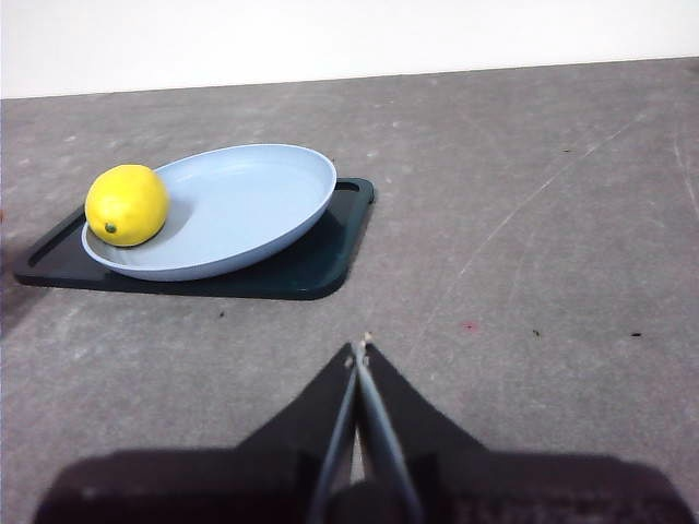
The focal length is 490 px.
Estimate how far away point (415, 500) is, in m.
0.070
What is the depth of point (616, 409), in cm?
23.6
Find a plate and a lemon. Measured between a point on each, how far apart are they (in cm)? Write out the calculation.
Plate: at (251, 202), depth ~ 42.3 cm
Lemon: at (127, 204), depth ~ 36.0 cm
Difference across the image ~ 7.7 cm
Depth difference = 42.3 - 36.0 = 6.3 cm
Total distance = sqrt(difference across the image**2 + depth difference**2) = sqrt(7.7**2 + 6.3**2) = 9.9 cm
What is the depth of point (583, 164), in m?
0.437
